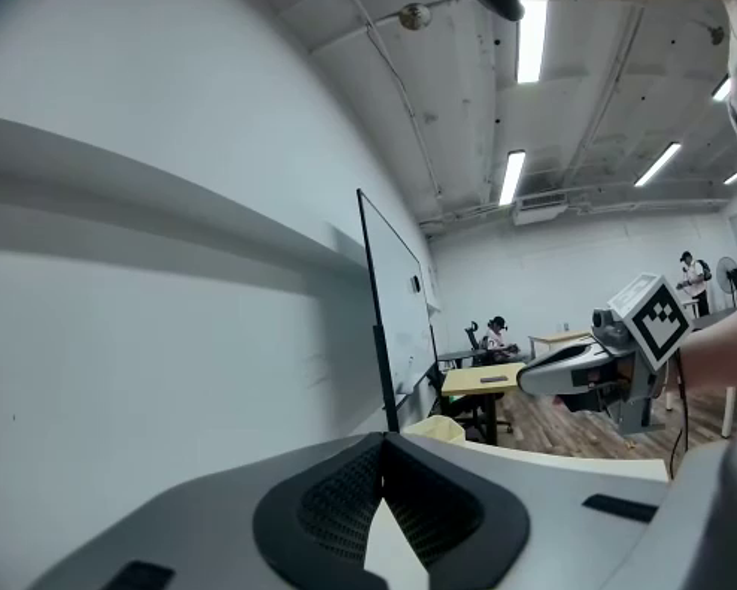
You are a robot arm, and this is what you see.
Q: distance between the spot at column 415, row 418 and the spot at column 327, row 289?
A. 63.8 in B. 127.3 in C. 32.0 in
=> A. 63.8 in
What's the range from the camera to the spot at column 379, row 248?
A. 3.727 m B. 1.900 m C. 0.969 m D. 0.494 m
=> C. 0.969 m
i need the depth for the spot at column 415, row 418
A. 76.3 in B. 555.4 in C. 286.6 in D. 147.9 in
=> A. 76.3 in
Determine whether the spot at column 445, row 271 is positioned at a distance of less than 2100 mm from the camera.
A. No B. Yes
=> A. No
